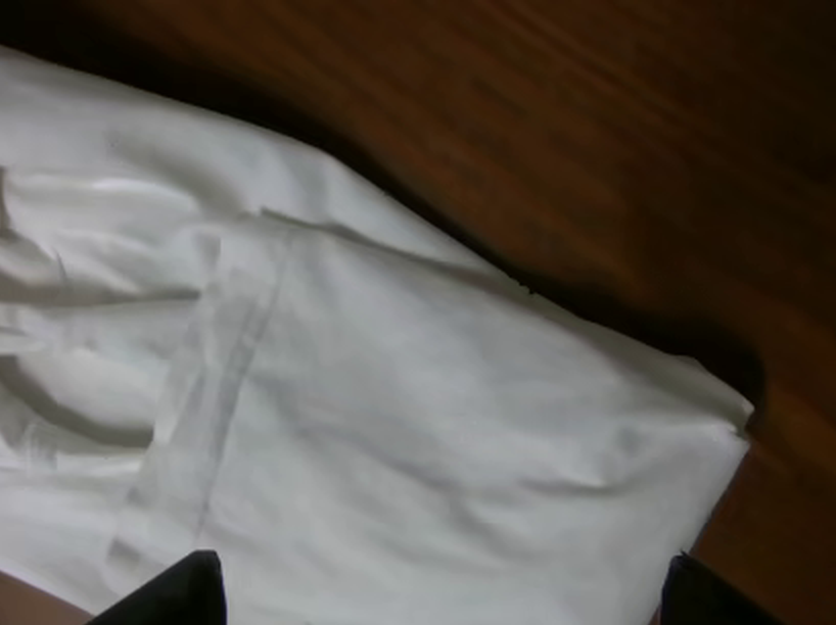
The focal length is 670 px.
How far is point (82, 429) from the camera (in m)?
0.265
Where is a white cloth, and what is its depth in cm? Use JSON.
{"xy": [156, 354], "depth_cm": 25.9}
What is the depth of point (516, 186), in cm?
23.6
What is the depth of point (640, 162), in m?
0.230
